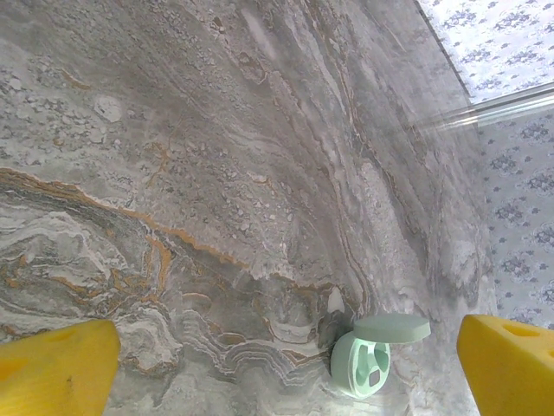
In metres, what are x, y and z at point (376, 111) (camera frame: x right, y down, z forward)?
(0.092, -0.094, 0.328)

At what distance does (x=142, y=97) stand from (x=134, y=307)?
8.6cm

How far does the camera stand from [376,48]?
0.350m

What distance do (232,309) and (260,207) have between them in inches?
2.23

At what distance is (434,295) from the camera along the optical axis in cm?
39.2

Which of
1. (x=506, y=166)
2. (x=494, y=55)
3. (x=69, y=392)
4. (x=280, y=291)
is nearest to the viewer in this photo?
(x=69, y=392)

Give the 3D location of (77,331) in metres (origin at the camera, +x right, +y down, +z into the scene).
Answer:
(-0.049, 0.030, 0.081)

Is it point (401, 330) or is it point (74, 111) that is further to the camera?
point (401, 330)

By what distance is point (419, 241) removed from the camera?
0.374m

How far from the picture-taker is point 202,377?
0.487 ft

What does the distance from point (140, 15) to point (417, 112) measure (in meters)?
0.369

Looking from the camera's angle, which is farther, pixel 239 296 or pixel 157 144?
pixel 239 296

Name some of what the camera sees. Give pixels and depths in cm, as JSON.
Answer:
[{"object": "table", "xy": [216, 130], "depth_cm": 17.2}, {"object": "mint case", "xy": [360, 367], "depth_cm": 21.8}]

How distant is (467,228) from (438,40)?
0.327m

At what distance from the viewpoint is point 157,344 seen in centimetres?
13.5

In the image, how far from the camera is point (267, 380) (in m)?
0.177

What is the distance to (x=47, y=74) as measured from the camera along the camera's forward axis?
0.383 ft

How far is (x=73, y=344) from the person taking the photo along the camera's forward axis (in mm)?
76
